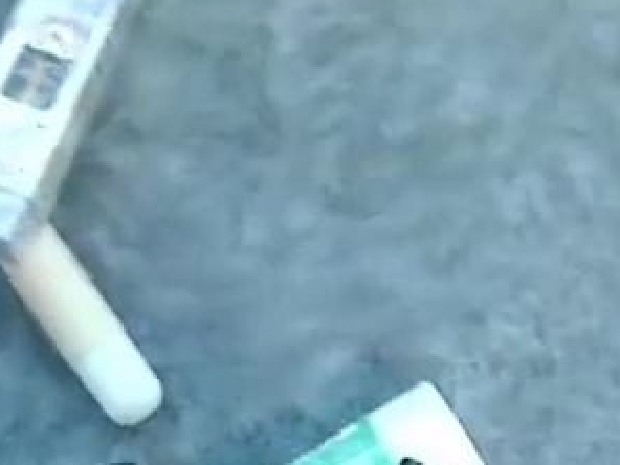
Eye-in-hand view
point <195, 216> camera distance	0.18 m
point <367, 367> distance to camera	0.17 m
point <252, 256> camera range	0.17 m
